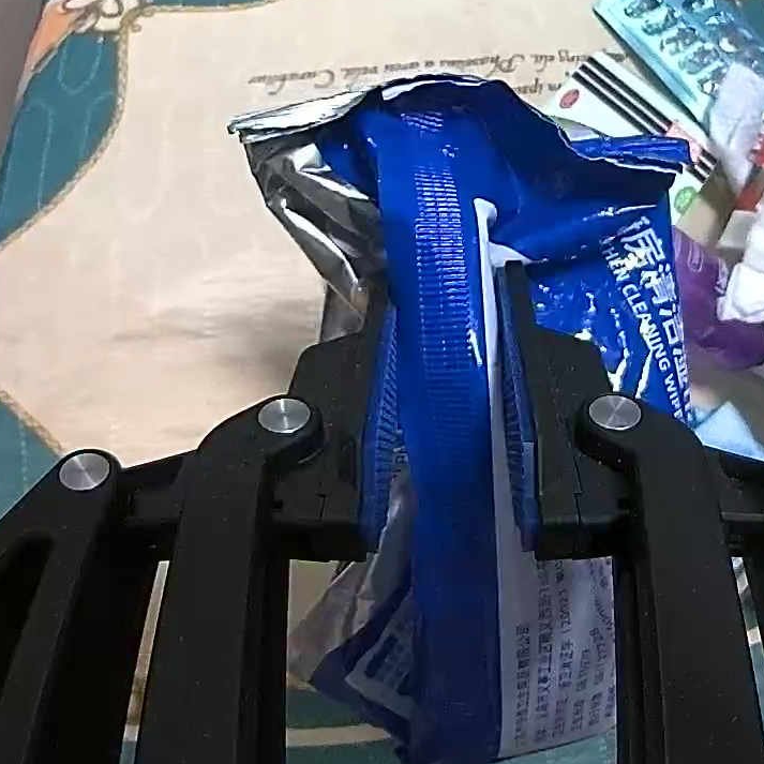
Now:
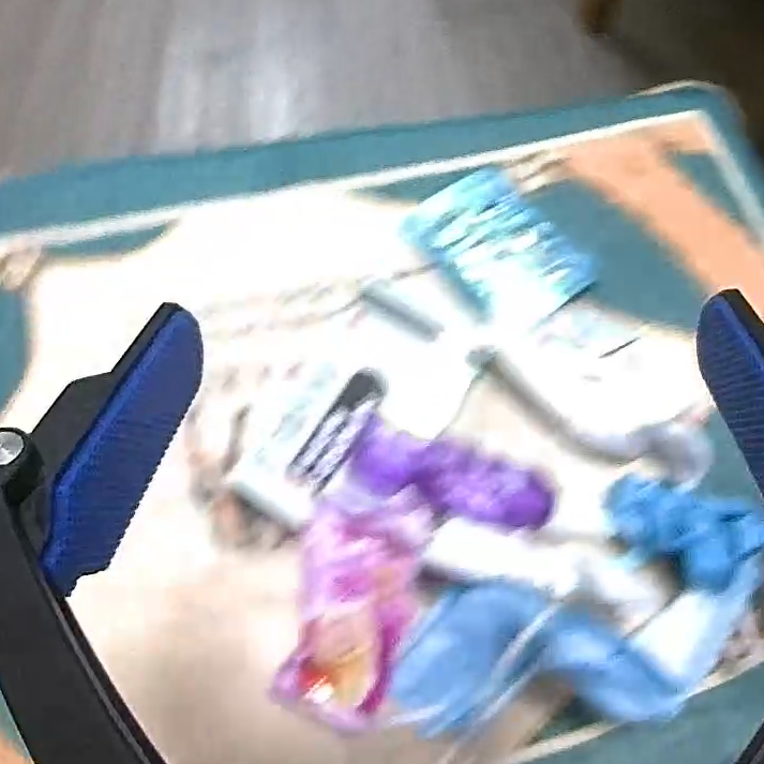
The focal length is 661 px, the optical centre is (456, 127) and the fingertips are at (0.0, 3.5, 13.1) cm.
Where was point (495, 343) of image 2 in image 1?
[715, 139]
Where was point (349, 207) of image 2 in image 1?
out of view
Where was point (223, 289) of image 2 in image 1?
[382, 50]
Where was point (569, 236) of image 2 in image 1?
out of view
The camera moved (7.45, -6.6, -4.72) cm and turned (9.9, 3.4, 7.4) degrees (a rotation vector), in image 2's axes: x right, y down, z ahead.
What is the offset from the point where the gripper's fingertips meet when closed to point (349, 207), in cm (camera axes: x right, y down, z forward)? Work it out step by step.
Same point in image 1: out of view, so can't triangulate
Depth by eye ≈ 37.5 cm
Right of the camera = (x − centre x) × depth / focal length = (349 − 456) × 37.5 / 661 = -6.1 cm
Down from the camera = (y − centre y) × depth / focal length = (207 − 127) × 37.5 / 661 = 4.5 cm
From the fingertips = (right, down, depth) − fingertips = (-6.1, 4.5, 37.5) − (0.0, 3.5, 13.1) = (-6.1, 1.0, 24.4) cm
Between the fingers? no
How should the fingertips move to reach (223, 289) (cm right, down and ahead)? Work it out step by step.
Same point in image 1: (382, 50)
Lens distortion: too large to triangulate
Depth by eye ≈ 33.3 cm
Right of the camera ≈ -12.5 cm
Down from the camera ≈ 8.7 cm
From the fingertips = (right, down, depth) − fingertips = (-12.5, 8.7, 33.3) − (0.0, 3.5, 13.1) = (-12.5, 5.2, 20.2) cm
Between the fingers? no
